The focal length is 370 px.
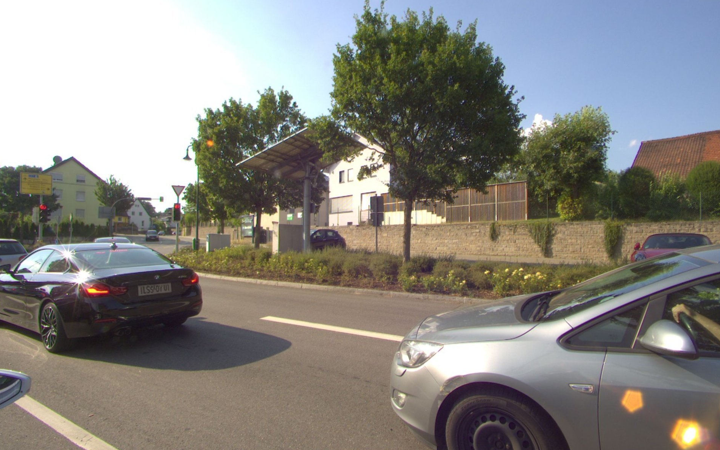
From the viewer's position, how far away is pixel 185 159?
22580 mm

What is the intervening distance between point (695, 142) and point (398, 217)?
1096 inches

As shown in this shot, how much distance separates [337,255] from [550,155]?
1393cm

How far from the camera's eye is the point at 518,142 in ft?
32.1

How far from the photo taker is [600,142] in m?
21.2

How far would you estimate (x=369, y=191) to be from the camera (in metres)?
39.4

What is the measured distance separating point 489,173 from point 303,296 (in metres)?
6.06

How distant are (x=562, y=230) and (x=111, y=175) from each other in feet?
194

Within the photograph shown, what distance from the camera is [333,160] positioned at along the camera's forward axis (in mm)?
11291

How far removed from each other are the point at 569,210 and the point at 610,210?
2.12 m

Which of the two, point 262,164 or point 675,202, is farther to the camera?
point 675,202

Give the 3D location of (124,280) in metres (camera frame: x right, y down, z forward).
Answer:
(-3.11, 0.71, 4.90)

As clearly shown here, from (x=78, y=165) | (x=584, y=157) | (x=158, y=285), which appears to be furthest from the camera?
(x=78, y=165)

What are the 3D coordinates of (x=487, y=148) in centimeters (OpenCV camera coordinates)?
(309, -177, 905)

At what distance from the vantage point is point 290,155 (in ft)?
49.0

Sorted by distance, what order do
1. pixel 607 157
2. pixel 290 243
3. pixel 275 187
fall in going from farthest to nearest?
pixel 607 157 > pixel 275 187 > pixel 290 243

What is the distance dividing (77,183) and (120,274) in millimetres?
69439

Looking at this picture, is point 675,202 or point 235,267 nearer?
point 235,267

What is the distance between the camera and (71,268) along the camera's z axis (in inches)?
203

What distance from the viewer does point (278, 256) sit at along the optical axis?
1450cm

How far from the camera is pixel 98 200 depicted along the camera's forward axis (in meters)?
61.3

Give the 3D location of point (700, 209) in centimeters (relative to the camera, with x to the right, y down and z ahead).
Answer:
(1599, -69, 1747)

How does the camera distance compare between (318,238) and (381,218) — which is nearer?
(381,218)
